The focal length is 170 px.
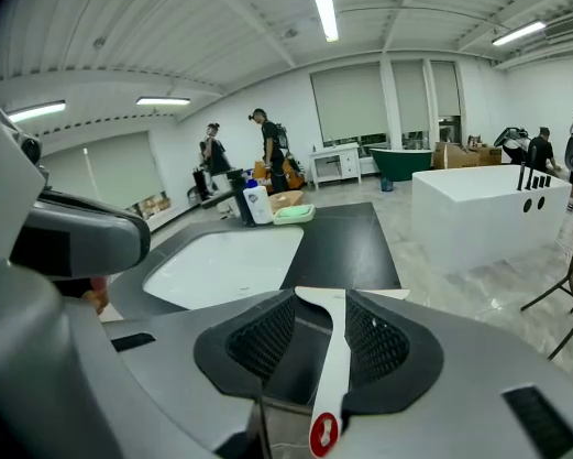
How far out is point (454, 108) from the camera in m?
1.892

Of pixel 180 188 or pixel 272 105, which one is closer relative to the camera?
pixel 272 105

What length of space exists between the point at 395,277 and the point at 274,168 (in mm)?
2405

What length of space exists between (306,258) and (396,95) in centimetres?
407.6

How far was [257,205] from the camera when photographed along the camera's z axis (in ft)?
1.565

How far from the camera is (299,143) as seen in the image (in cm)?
349.7

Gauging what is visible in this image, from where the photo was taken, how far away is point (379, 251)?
10.57 inches

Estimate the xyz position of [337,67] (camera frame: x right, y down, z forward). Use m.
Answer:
(0.924, -3.355, 2.429)

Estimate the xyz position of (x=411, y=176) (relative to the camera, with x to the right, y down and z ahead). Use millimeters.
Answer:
(2288, -949, 2434)

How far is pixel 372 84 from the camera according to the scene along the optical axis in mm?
2416

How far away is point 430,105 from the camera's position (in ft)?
6.830

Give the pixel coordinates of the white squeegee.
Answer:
[334, 371]

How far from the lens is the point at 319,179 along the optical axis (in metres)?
3.396

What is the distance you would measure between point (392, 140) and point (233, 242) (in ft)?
12.481

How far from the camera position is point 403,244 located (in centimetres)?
124.8

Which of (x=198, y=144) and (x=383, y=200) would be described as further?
(x=198, y=144)

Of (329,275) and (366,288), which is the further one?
(329,275)

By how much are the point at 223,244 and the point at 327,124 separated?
3.708m
